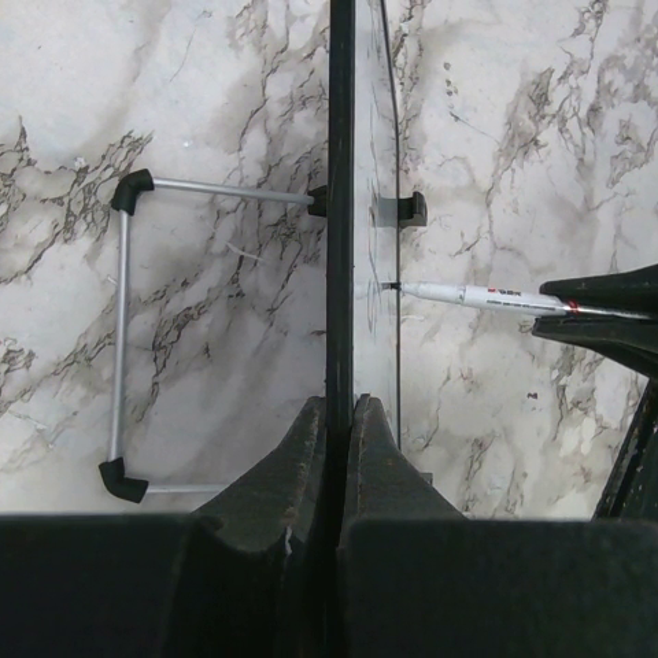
Does the white marker at x=535, y=305 lie closer than 11 centimeters to the tips of the claw? Yes or no? -> no
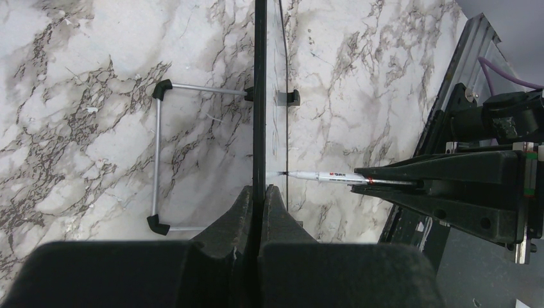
Does the marker at x=350, y=179 lie closer than 22 centimeters to the tips of the claw? Yes or no? -> yes
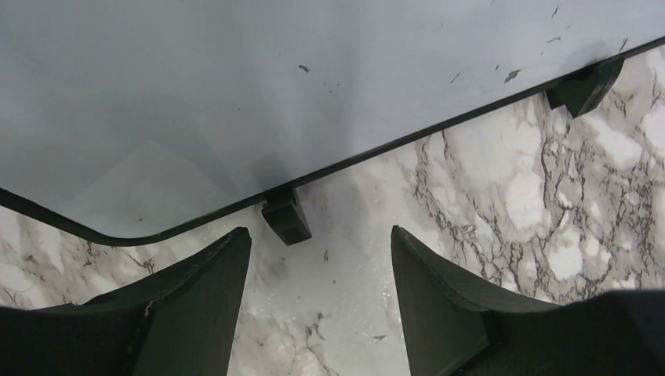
Does the whiteboard at x=181, y=102 lie closer than 3.4 centimeters to the tips of the claw? Yes or no? -> no
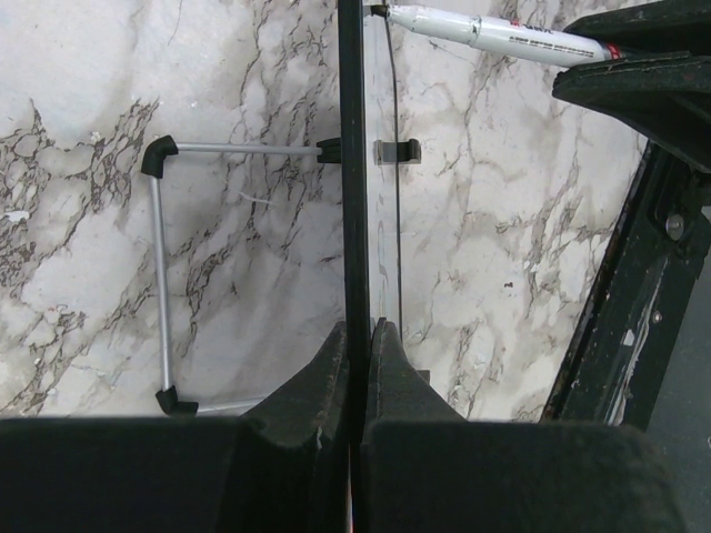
Does the white marker at x=487, y=33 lie closer than 5 centimeters to the tips of the claw? Yes or no? -> no
